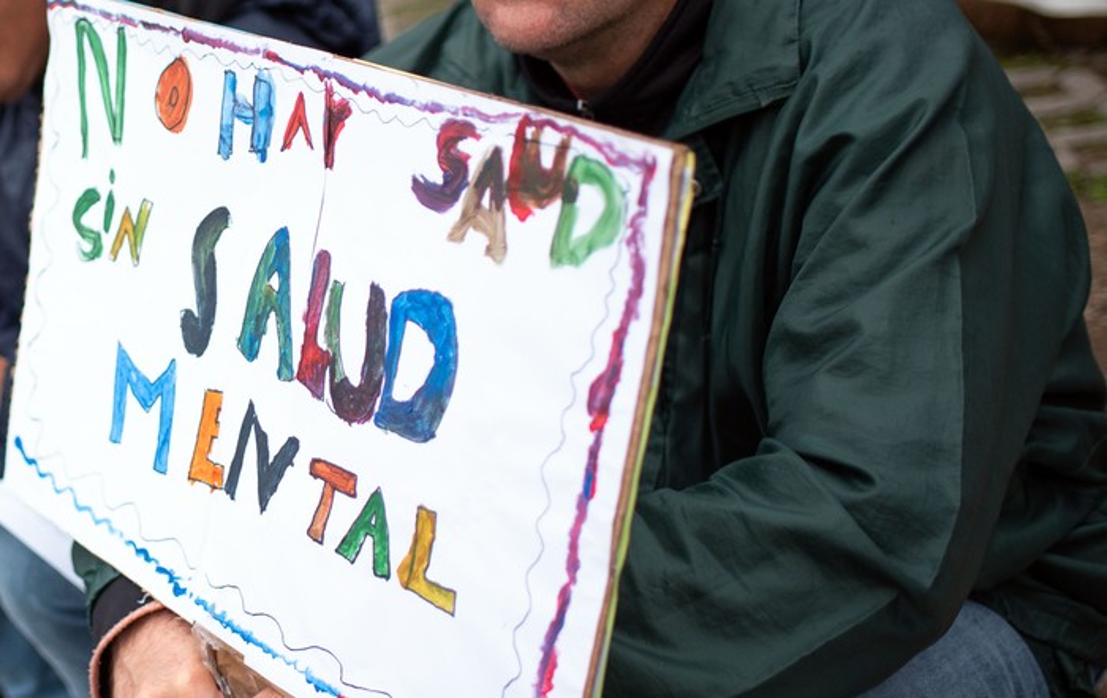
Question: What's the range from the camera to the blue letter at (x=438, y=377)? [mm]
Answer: 1436

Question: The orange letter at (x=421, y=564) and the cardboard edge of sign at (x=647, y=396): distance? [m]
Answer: 0.238

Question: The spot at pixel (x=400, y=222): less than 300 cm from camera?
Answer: yes

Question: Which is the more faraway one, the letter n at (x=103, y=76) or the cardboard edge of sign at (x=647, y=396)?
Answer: letter n

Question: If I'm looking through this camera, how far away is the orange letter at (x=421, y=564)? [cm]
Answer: 145.2

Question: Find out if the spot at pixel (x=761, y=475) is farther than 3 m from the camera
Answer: no

